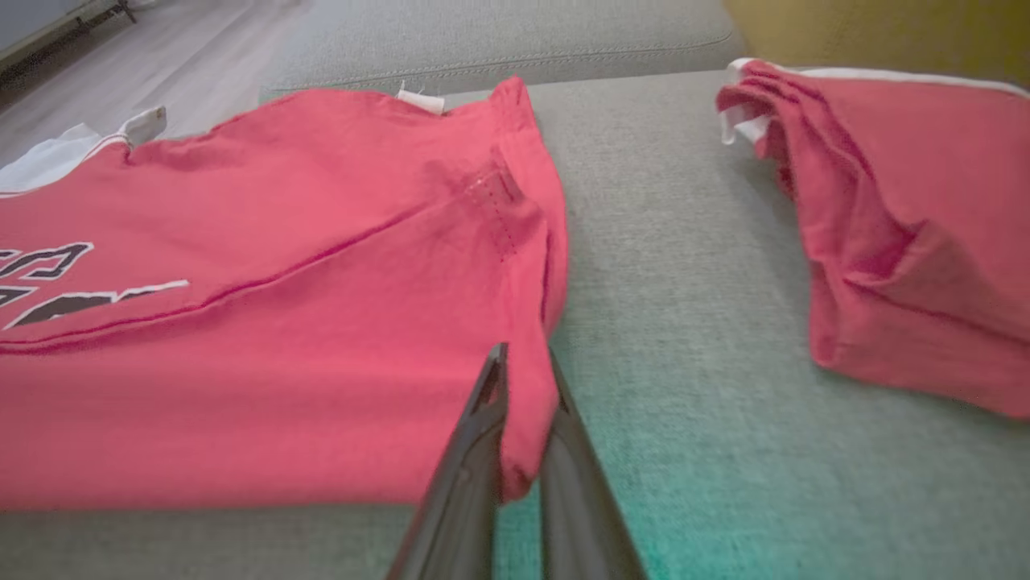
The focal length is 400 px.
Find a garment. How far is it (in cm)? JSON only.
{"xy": [306, 254], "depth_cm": 14.5}
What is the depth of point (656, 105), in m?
0.233
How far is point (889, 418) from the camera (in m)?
0.110
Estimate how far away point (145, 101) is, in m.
1.291
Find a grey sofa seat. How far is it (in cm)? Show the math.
Pixel: (448, 47)
Endpoints: (280, 51), (737, 34)
Span in pixels = sqrt((737 - 280)^2 + (51 - 34)^2) = 457 px
Physical span ≈ 49.3 cm
Distance = focal length * physical span / span in pixels = 400 * 49.3 / 457 = 43.2 cm
